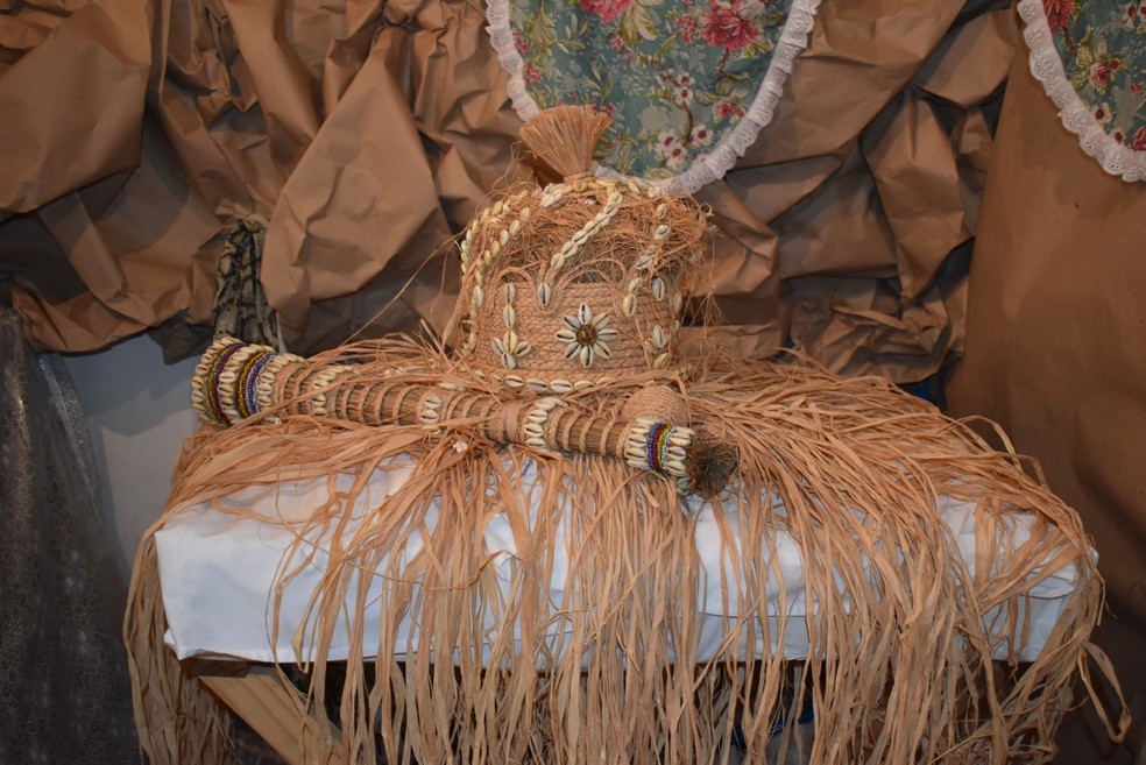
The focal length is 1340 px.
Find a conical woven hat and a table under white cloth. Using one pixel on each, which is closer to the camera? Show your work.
Conical woven hat: at (578, 269), depth: about 118.0 cm
Table under white cloth: at (252, 567), depth: about 103.3 cm
Compare the depths: 103.3 < 118.0
Closer: table under white cloth
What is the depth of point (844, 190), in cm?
149.1
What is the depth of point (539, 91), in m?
1.406
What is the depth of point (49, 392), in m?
1.537
